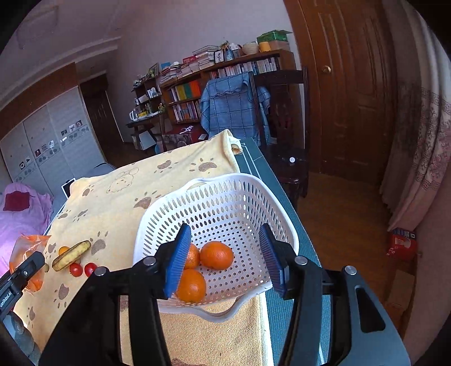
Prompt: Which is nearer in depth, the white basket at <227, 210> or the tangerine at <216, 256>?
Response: the tangerine

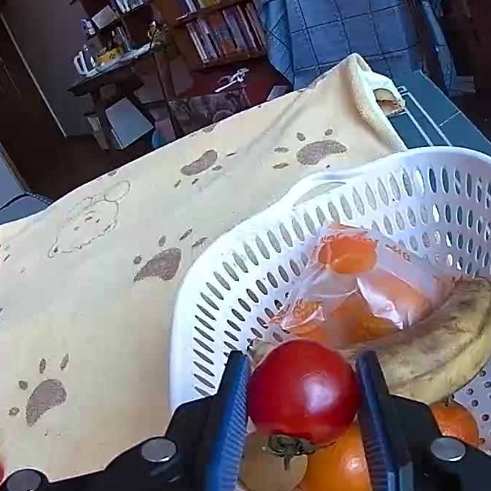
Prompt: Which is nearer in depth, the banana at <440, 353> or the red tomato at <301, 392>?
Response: the red tomato

